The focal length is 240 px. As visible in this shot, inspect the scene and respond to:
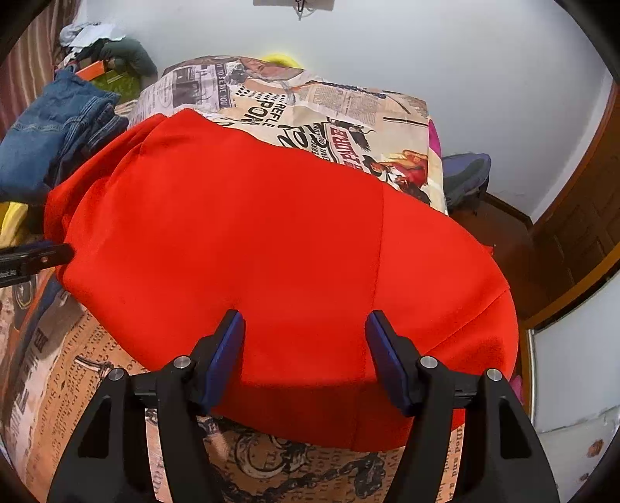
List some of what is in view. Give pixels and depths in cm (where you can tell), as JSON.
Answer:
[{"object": "large red garment", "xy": [271, 240], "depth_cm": 15.3}, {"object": "newspaper-print sheet", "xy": [318, 105], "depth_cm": 45.8}, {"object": "wooden door", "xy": [581, 217]}, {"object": "dark bag", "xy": [465, 174], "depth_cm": 99.0}]

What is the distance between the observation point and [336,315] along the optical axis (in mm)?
124

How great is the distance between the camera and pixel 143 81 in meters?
1.046

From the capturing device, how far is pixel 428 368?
66 millimetres

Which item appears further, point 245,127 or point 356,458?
point 245,127

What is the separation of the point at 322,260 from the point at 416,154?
45.8 cm

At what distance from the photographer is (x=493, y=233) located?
116.4 centimetres

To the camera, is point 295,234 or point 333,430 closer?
point 333,430

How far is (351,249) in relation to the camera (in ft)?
0.491

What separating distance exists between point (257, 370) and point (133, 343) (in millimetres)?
81

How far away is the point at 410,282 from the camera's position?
0.448ft

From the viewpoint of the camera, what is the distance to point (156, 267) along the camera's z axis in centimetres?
13.9

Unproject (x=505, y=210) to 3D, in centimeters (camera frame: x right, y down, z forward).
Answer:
(162.2, -37.2, 136.6)

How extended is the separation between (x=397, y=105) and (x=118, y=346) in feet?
2.236

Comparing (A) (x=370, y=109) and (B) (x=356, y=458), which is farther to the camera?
(A) (x=370, y=109)

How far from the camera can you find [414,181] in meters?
0.410

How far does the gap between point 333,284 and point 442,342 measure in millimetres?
74

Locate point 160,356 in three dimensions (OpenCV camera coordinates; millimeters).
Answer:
(-79, 55, 108)
